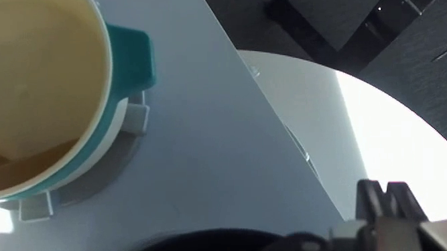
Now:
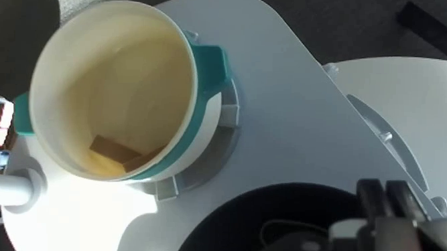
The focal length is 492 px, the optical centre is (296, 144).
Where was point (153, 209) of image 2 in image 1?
[7, 228]
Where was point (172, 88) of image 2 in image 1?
[57, 70]
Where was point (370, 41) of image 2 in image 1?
[235, 26]
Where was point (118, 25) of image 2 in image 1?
out of view
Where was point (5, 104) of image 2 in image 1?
out of view
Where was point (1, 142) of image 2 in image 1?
out of view
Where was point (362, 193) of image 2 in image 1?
on the gripper
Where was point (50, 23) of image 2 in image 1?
out of view
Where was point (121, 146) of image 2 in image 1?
out of view
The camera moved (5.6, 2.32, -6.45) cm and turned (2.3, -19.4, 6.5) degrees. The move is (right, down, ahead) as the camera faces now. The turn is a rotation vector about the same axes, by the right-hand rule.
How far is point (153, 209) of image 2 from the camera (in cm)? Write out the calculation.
Same point in image 1: (7, 228)
Lens distortion: small
With the camera's turn undone = (7, 228) rotated by (-2.3, 19.4, -6.5) degrees = (209, 257)
Disparity in x = 209 − 153 = 56 px
Pixels from centre = 209 − 296 = -87 px
Depth = (focal length × move right − pixels from centre × move ahead) ÷ disparity = (492 × 5.6 − (-87) × (-6.45)) ÷ 56 = (2755.2 − 561.15) ÷ 56 = 2194.05 ÷ 56 = 39.2 cm
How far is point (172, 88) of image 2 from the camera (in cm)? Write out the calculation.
Same point in image 1: (57, 70)
Lens distortion: small
With the camera's turn undone = (57, 70) rotated by (-2.3, 19.4, -6.5) degrees = (235, 112)
Disparity in x = 235 − 172 = 63 px
Pixels from centre = 235 − 296 = -61 px
Depth = (focal length × move right − pixels from centre × move ahead) ÷ disparity = (492 × 5.6 − (-61) × (-6.45)) ÷ 63 = (2755.2 − 393.45) ÷ 63 = 2361.75 ÷ 63 = 37.5 cm
